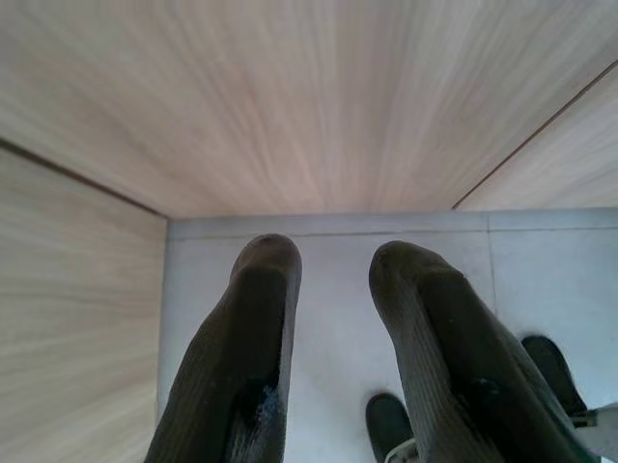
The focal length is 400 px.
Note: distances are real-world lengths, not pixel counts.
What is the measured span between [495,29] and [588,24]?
0.146 feet

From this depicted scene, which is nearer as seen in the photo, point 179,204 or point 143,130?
point 143,130

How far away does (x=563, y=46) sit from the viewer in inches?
8.12

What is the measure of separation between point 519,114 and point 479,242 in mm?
412

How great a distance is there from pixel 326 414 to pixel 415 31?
1.952ft

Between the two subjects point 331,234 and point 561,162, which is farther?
point 331,234

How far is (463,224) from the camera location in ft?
2.187

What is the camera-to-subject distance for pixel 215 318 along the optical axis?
6.6 cm

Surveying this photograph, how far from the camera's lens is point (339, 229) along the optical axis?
0.673m

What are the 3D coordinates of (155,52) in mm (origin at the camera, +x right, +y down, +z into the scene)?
(-82, -92, 208)

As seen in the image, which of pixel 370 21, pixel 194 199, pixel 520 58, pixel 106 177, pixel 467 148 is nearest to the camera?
pixel 370 21

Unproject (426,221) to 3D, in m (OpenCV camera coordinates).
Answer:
(0.202, -0.006, 0.671)

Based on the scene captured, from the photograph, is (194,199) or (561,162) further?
(194,199)

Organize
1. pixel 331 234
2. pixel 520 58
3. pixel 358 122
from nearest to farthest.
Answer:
pixel 520 58 → pixel 358 122 → pixel 331 234

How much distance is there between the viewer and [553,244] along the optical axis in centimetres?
64.5

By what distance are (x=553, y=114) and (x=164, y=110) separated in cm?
28.3

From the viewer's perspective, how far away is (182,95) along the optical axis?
0.828 feet

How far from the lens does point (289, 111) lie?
276 millimetres

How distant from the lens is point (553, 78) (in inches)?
9.33

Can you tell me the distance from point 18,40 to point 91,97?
0.190ft

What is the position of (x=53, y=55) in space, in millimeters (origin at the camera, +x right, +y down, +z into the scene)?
(-137, -91, 210)

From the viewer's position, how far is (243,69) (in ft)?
0.740

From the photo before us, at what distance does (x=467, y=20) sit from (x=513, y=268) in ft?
1.829
